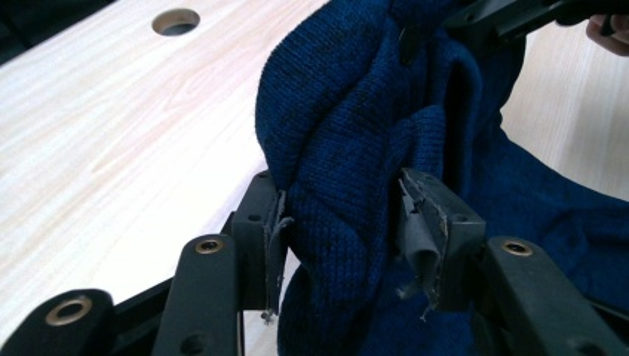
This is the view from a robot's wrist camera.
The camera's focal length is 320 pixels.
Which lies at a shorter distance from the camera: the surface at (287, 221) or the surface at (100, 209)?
surface at (287, 221)

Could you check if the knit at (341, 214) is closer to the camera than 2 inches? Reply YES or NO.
NO

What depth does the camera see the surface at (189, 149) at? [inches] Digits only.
9.9

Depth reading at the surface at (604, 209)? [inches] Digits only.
8.4

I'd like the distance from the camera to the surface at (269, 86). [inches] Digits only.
3.4

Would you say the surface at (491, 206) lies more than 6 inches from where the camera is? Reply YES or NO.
YES

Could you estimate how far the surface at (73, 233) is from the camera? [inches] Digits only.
8.4

